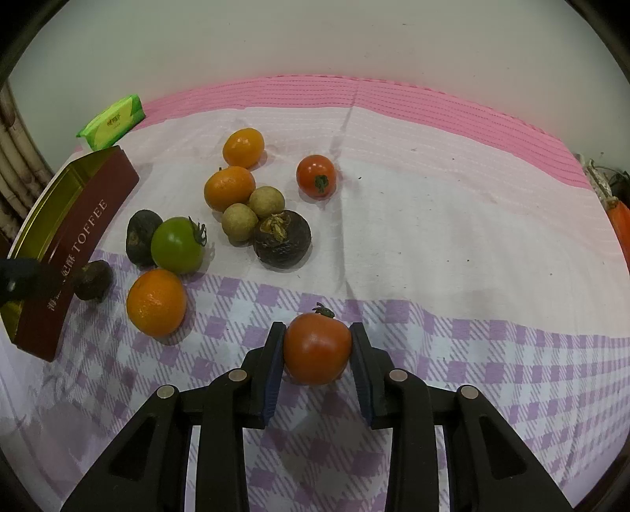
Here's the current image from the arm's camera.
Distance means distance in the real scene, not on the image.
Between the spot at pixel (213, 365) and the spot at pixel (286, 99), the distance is 33.6 centimetres.
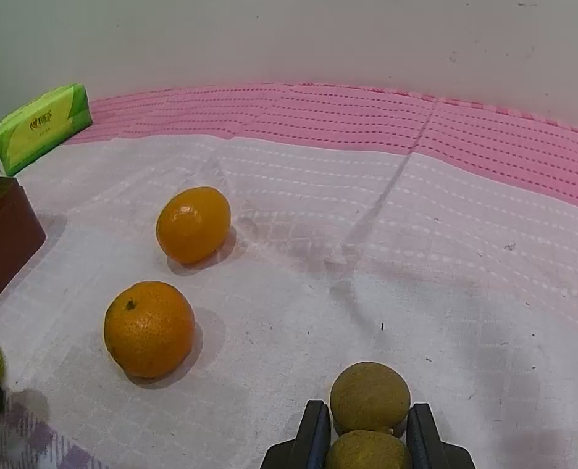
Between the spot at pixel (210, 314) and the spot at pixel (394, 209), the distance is 10.9 centimetres.
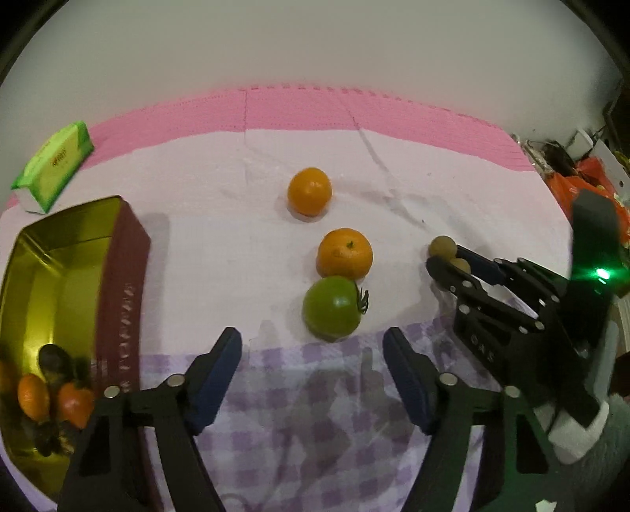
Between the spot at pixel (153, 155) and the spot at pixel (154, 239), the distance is 13.2 centimetres.
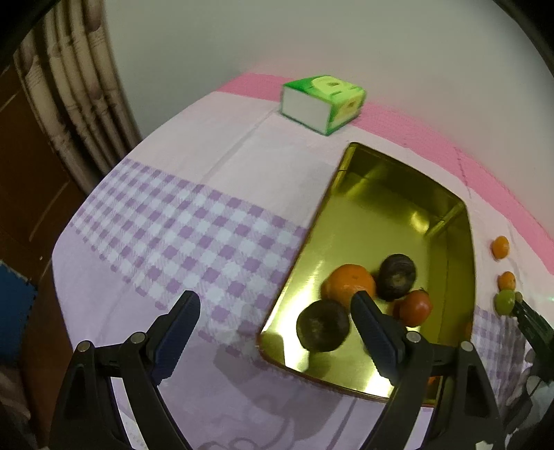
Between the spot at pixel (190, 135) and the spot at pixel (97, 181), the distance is 85.2 centimetres.
